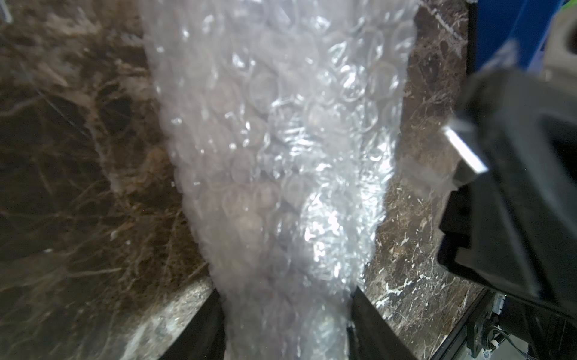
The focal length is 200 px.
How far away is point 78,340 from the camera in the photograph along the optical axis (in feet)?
0.283

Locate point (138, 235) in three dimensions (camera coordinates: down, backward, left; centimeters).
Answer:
(2.4, -9.3, 6.8)

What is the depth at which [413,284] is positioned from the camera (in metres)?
0.225

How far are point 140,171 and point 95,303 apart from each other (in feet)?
0.188

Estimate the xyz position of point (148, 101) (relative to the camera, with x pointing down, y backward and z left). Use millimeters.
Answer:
(-33, -90, 61)

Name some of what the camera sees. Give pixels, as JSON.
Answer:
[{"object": "bubble wrap roll", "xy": [281, 140]}]

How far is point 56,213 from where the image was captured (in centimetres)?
7.9

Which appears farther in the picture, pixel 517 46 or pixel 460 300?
pixel 460 300

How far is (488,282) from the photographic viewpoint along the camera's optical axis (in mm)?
96

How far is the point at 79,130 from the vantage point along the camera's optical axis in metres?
0.080

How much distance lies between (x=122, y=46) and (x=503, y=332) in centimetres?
57.5

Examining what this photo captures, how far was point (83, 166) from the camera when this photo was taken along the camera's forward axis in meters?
0.082

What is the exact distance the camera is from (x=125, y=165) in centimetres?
8.9

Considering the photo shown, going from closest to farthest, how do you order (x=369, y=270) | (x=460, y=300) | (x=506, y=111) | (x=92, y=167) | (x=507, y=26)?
(x=506, y=111) < (x=92, y=167) < (x=369, y=270) < (x=507, y=26) < (x=460, y=300)

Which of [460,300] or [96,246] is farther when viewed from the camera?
[460,300]

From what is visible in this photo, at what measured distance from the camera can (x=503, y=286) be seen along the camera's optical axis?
8.5cm

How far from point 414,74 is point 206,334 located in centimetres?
23.5

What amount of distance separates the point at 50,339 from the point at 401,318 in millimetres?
273
